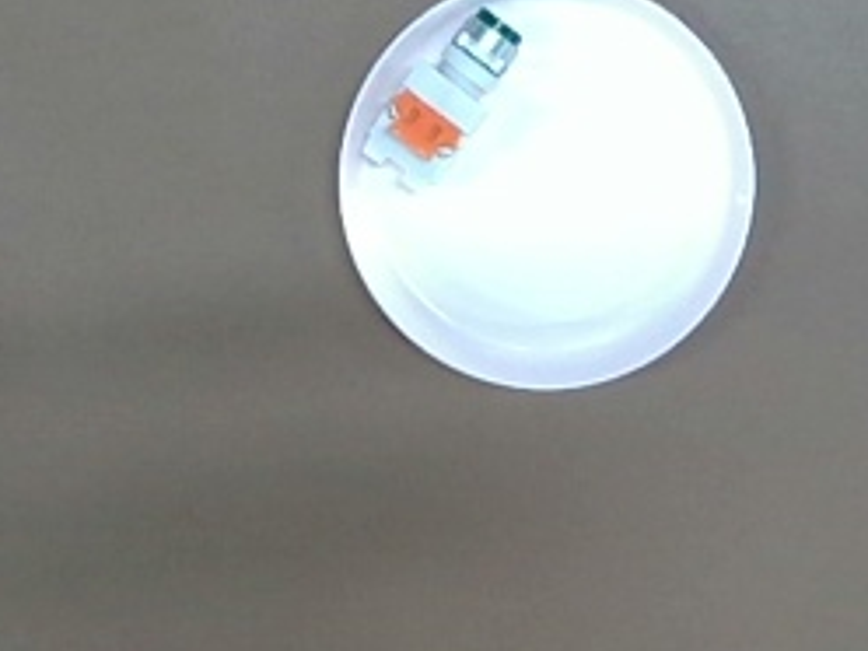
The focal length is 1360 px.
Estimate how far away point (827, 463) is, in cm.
62.9
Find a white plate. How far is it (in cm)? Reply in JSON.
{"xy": [575, 243], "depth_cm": 61.9}
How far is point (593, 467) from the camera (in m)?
0.635
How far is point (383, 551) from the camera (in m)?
0.646
